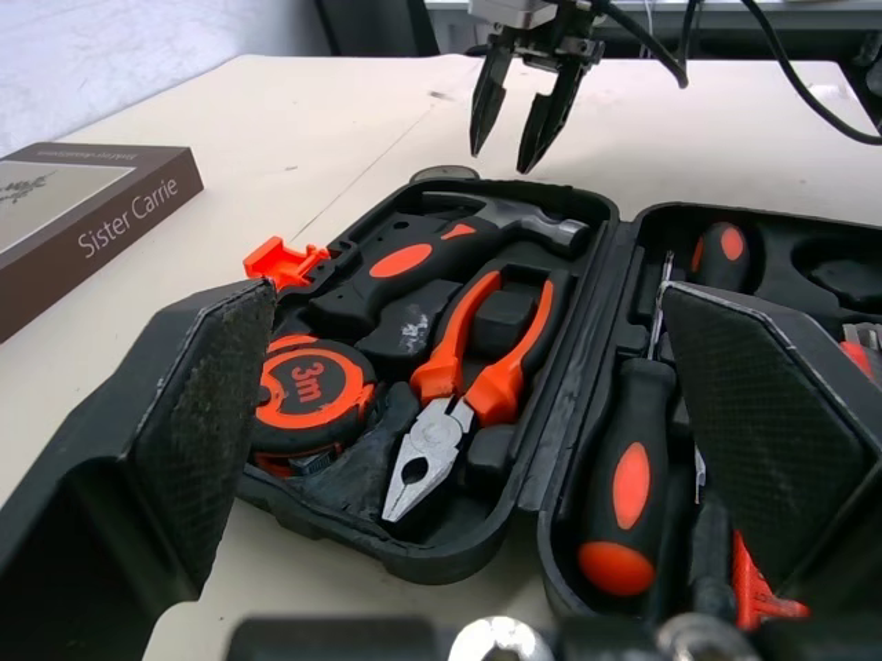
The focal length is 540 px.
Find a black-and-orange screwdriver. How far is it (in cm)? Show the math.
Position in the image: (623, 517)
Opposite edges: (601, 441), (665, 451)
Apparent size = √((665 − 601)² + (451 − 441)²) = 65 px
Actual size ≈ 2.2 cm
Depth = focal length × actual size / apparent size = 540 × 2.2 / 65 = 18.3 cm
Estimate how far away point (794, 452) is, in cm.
6.4
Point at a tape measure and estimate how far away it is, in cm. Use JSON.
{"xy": [317, 382], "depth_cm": 22.0}
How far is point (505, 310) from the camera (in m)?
0.25
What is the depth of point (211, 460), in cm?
7.0
